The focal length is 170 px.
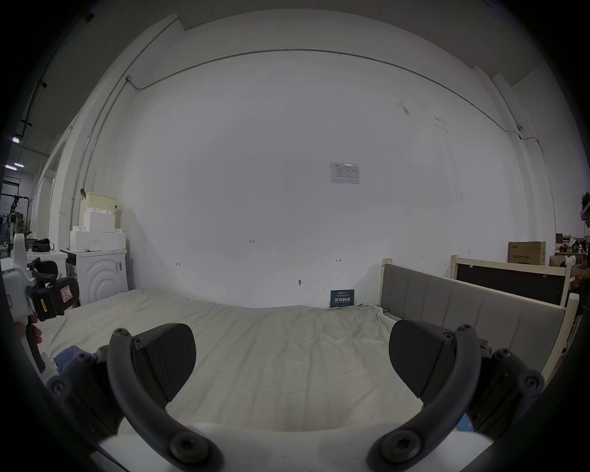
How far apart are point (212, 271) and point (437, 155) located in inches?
87.73

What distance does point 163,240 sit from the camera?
1.198m

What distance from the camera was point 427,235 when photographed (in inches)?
46.32

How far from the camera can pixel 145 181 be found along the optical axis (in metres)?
1.213

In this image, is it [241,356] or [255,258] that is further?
[255,258]

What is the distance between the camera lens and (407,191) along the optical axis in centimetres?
118.5

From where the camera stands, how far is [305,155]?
3.952 feet

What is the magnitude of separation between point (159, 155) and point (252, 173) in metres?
1.030

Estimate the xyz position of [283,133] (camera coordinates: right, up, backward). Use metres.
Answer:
(-0.093, 0.805, -1.213)

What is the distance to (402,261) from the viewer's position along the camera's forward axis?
3.859ft

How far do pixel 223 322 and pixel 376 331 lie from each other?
802mm

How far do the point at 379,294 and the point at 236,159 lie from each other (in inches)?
58.39

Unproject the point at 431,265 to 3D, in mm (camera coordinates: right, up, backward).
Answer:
(1148, -243, -1173)

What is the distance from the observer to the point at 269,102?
4.023 ft

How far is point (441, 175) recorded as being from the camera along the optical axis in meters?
1.177

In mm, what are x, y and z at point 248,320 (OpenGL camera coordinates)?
(-265, -476, -894)

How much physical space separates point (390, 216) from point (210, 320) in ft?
4.557

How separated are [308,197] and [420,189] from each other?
0.953 metres

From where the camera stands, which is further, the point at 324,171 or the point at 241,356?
the point at 324,171

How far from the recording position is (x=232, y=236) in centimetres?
119.5

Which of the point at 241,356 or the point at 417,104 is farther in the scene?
the point at 417,104
